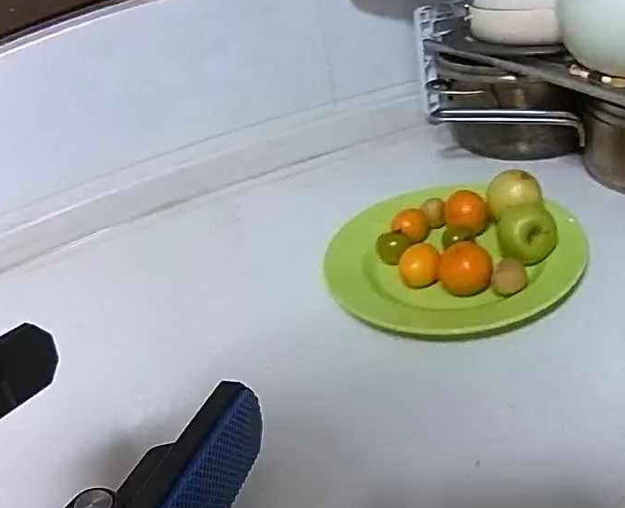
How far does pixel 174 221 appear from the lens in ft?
2.168

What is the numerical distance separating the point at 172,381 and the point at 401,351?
0.178 metres

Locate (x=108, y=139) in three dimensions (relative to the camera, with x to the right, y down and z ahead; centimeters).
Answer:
(-25.8, -13.4, 65.8)

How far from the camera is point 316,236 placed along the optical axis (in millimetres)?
564

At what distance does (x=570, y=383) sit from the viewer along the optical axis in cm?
32.8

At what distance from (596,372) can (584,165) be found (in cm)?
31.0

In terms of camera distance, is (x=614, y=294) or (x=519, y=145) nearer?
(x=614, y=294)

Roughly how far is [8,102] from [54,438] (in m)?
0.408

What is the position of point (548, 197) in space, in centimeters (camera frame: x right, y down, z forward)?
(23.8, -5.8, 53.4)

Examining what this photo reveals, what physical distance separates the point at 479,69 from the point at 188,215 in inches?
14.80

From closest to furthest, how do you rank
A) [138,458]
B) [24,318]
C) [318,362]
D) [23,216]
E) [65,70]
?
[138,458] < [318,362] < [24,318] < [65,70] < [23,216]

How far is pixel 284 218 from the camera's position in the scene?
1.996 ft

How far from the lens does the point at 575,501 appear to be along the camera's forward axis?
10.14 inches

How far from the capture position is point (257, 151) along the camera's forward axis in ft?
2.333

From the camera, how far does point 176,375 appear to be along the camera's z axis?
1.399 feet

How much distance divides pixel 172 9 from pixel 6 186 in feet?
0.974

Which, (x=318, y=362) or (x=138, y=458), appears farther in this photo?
(x=318, y=362)

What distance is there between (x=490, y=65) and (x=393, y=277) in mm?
282

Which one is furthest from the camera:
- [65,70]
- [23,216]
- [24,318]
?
[23,216]

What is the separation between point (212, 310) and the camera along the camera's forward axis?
0.492 metres

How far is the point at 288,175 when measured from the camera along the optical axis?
706mm

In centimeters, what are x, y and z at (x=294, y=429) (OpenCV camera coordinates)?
(-1.6, 11.3, 35.6)

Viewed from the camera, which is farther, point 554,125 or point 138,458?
point 554,125
